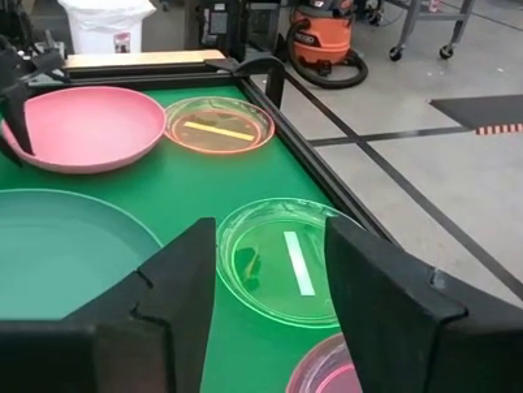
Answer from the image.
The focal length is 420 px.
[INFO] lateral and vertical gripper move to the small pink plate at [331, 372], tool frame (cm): 6.3 to the right / 19.1 down
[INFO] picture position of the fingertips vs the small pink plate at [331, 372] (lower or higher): higher
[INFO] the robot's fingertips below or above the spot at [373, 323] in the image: above
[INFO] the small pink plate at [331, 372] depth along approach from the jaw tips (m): 0.132
